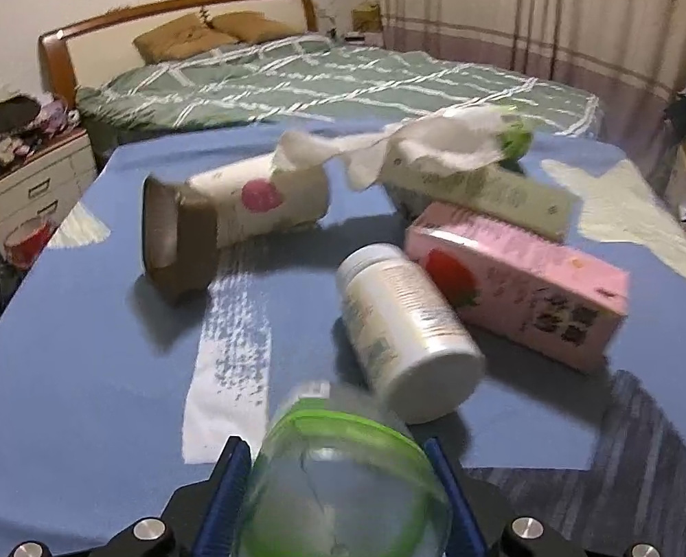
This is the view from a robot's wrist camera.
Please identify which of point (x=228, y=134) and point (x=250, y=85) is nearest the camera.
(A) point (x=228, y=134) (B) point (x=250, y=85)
A
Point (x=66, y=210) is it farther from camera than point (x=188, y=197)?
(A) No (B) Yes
B
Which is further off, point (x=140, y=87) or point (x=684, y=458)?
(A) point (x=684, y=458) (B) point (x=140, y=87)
B
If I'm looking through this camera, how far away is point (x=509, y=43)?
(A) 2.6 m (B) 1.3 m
A
